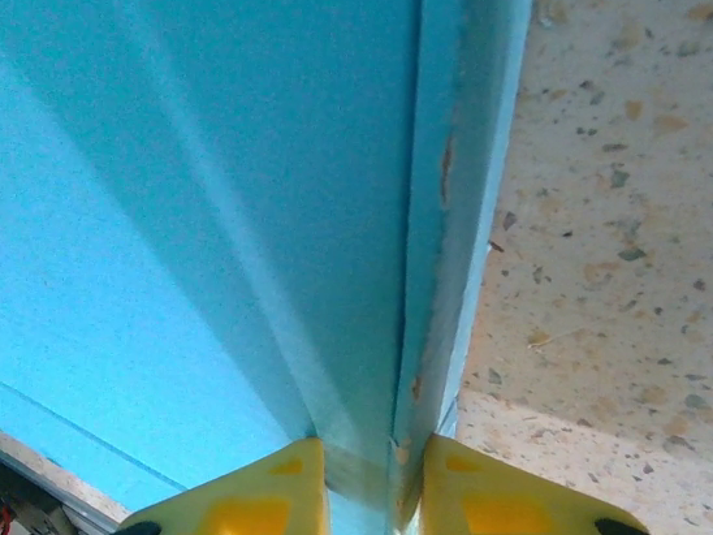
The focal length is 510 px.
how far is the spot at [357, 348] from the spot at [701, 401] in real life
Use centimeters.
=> About 5.5 cm.
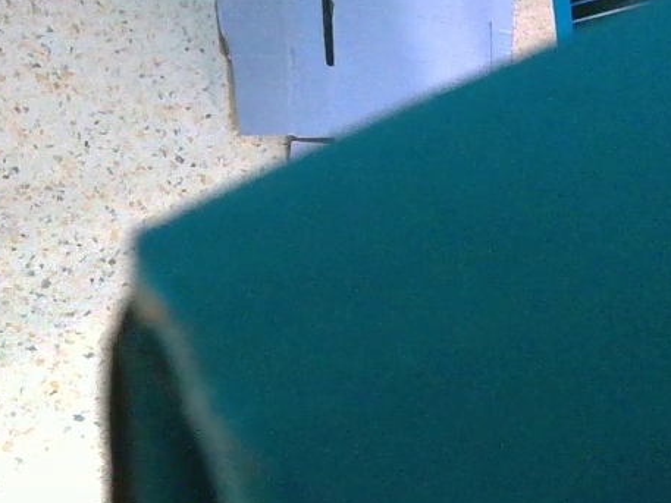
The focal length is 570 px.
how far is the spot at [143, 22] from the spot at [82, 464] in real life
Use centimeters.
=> About 19.5 cm.
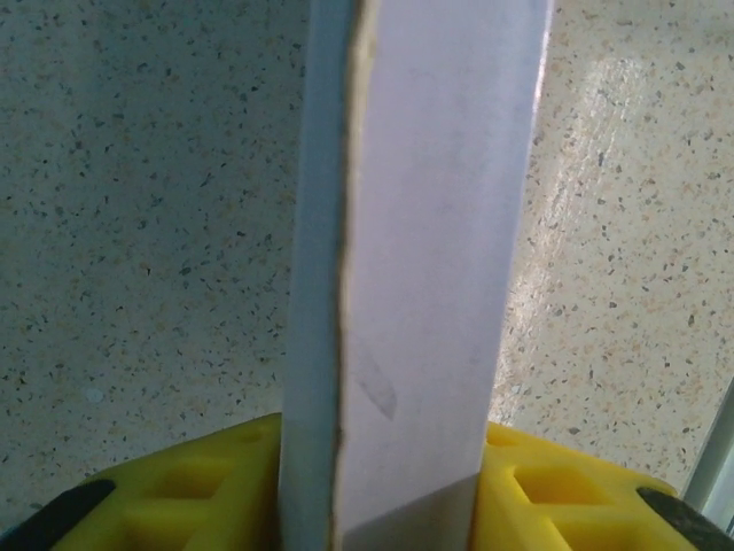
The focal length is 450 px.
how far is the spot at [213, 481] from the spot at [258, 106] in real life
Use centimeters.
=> About 15.3 cm.
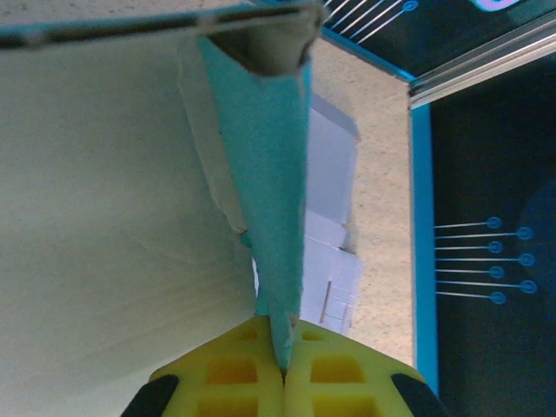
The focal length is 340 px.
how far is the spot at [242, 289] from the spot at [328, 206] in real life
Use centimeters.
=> About 28.2 cm.
